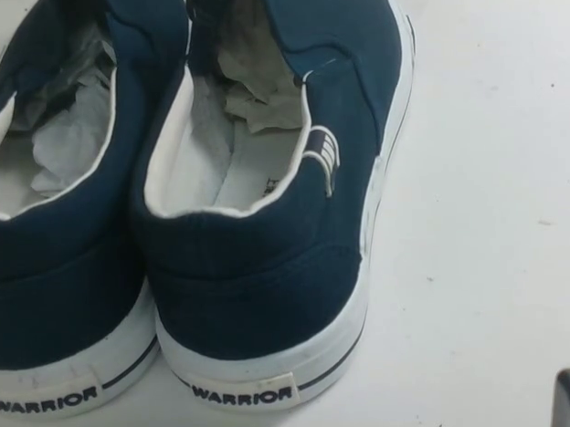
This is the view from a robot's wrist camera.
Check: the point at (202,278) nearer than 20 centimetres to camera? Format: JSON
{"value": false}
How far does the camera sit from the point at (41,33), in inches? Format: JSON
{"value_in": 13}
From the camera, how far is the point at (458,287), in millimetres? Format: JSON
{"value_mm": 304}
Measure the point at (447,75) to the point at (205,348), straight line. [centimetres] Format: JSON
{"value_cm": 20}
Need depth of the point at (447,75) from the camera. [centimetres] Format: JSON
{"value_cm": 40}
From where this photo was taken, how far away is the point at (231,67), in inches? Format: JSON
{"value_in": 13}
